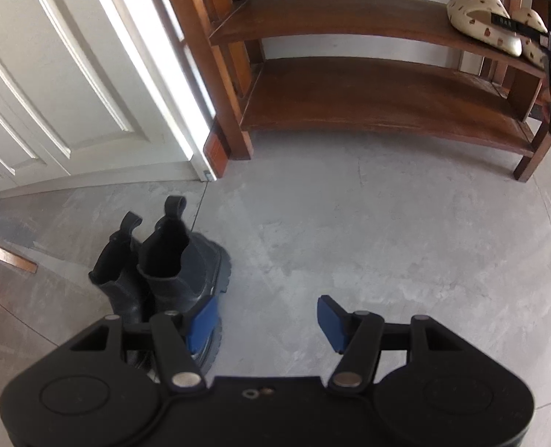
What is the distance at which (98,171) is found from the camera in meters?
0.570

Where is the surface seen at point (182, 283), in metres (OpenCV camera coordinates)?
(-0.113, 0.072, 0.315)

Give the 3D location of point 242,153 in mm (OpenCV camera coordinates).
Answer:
(-68, -146, 556)

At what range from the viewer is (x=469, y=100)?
0.445 metres

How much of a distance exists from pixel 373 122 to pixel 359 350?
45.1 centimetres

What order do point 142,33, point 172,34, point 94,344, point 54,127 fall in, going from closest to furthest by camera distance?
1. point 94,344
2. point 142,33
3. point 172,34
4. point 54,127

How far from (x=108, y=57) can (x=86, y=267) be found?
0.449m

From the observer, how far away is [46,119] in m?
0.390

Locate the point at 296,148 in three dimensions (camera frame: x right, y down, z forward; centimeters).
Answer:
(4.4, -15.8, 56.3)

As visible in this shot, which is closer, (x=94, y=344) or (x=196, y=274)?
(x=94, y=344)

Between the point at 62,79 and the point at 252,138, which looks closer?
the point at 62,79

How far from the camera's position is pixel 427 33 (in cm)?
27.2

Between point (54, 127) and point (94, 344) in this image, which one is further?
point (54, 127)

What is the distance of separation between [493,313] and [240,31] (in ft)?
1.932

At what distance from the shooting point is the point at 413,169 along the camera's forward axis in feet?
1.612

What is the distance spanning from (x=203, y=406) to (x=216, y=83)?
458 millimetres

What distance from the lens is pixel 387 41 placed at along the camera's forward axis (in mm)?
519

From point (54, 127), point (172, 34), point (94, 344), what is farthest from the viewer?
point (54, 127)

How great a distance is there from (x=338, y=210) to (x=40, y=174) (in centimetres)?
80.2

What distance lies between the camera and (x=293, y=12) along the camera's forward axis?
1.122ft

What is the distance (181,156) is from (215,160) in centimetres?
7.9

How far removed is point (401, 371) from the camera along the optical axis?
0.059 metres

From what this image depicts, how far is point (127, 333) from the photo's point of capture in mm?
83
